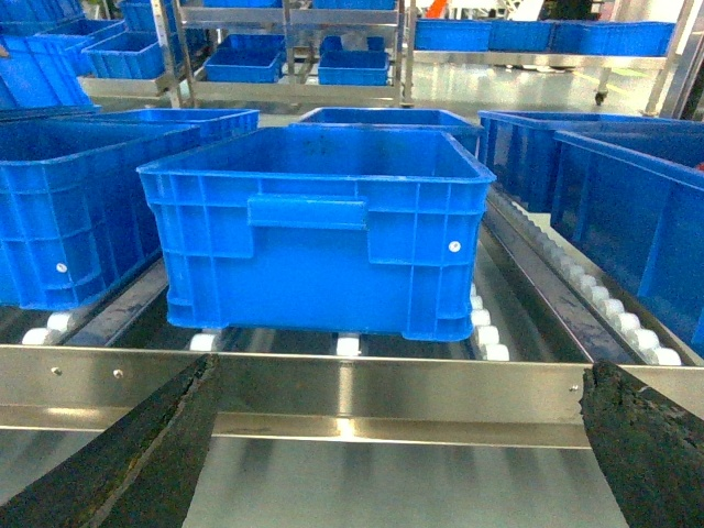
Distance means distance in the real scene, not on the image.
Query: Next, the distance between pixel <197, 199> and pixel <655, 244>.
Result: 49.5 cm.
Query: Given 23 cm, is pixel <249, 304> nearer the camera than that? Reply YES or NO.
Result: NO.
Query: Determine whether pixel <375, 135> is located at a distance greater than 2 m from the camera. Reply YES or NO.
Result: NO.
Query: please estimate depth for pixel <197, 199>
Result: 38.9 cm.
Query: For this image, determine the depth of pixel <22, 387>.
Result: 40.6 cm.
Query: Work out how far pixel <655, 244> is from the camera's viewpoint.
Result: 49.9 cm.
